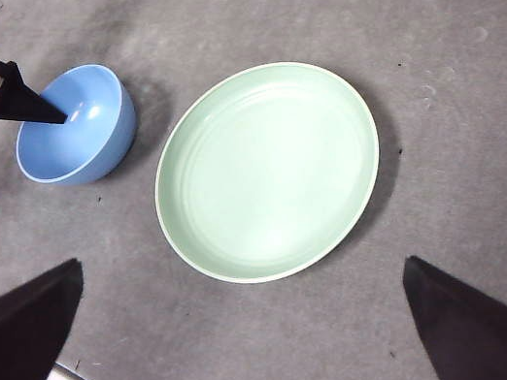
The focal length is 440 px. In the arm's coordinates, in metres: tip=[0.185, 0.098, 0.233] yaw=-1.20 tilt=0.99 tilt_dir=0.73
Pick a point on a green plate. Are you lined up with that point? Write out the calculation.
Green plate: pixel (268, 167)
Going straight down, the gripper lands at: (393, 359)
Error right in the image ≈ -0.077 m
Error up in the image ≈ 0.157 m
Image right, in the arm's axes = (cos(yaw), sin(yaw)) = (cos(-1.20), sin(-1.20)) = (0.362, -0.932)
Image up, in the arm's axes = (-sin(yaw), cos(yaw)) = (0.932, 0.362)
Move = error right × image right + error up × image up = -0.077 × (0.362, -0.932) + 0.157 × (0.932, 0.362) = (0.118, 0.129) m
Target = tip + move = (0.185, 0.098) + (0.118, 0.129) = (0.303, 0.227) m
Length of the move = √(0.118² + 0.129²) = 0.175 m
Lined up (within 0.02 m)? 0.175 ≥ 0.02, so no
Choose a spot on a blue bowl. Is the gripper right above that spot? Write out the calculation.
Blue bowl: pixel (74, 152)
Going straight down, the gripper lands at: (393, 359)
Error right in the image ≈ -0.309 m
Error up in the image ≈ 0.226 m
Image right, in the arm's axes = (cos(yaw), sin(yaw)) = (cos(-1.20), sin(-1.20)) = (0.362, -0.932)
Image up, in the arm's axes = (-sin(yaw), cos(yaw)) = (0.932, 0.362)
Move = error right × image right + error up × image up = -0.309 × (0.362, -0.932) + 0.226 × (0.932, 0.362) = (0.099, 0.370) m
Target = tip + move = (0.185, 0.098) + (0.099, 0.370) = (0.284, 0.468) m
Length of the move = √(0.099² + 0.370²) = 0.383 m
Lined up (within 0.02 m)? 0.383 ≥ 0.02, so no
